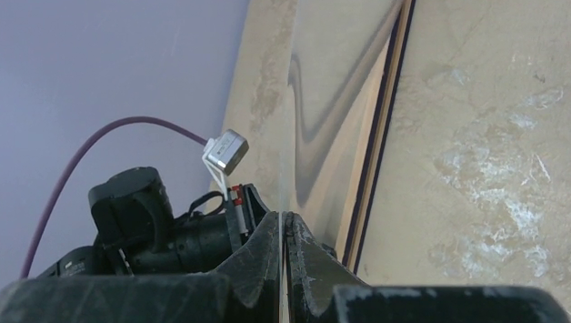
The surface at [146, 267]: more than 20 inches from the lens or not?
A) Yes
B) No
B
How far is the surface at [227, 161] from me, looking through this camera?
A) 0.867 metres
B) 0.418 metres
B
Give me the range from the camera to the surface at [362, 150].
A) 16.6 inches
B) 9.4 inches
A
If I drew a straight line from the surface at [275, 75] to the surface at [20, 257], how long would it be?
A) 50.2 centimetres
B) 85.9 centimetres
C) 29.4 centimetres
A
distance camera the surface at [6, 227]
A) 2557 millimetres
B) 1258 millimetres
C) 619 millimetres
C
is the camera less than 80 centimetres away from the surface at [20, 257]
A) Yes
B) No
A
